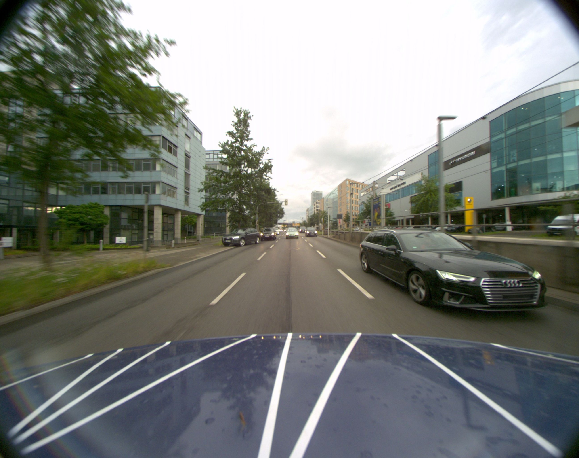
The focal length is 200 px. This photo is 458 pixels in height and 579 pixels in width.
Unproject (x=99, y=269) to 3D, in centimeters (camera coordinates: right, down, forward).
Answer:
(-595, 117, 634)

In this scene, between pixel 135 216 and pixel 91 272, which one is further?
pixel 135 216

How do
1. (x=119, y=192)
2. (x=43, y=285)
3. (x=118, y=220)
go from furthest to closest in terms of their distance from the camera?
(x=119, y=192)
(x=118, y=220)
(x=43, y=285)

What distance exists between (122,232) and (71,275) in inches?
1200

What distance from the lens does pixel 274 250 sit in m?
15.1

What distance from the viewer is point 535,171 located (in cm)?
3066

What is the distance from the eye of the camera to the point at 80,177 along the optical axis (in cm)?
528

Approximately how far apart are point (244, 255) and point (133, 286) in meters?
6.96

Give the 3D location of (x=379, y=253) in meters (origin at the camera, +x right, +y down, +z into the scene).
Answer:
(2.47, 0.62, 5.66)

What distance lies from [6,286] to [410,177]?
230 ft

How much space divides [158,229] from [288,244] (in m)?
21.5

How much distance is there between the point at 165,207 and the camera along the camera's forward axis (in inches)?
1282

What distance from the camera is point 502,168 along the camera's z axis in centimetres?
3448

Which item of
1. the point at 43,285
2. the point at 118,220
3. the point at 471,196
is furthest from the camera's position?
the point at 471,196

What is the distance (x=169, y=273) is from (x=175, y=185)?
29.0 meters

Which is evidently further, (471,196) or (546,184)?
(471,196)

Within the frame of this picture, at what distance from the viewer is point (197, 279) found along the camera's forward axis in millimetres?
6954

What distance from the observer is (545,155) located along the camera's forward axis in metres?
30.0

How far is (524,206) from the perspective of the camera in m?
39.1

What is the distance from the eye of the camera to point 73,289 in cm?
510

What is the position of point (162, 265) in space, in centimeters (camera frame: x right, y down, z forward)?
(-597, 161, 948)

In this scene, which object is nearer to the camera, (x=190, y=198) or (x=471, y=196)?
(x=190, y=198)

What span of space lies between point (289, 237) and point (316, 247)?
432 inches
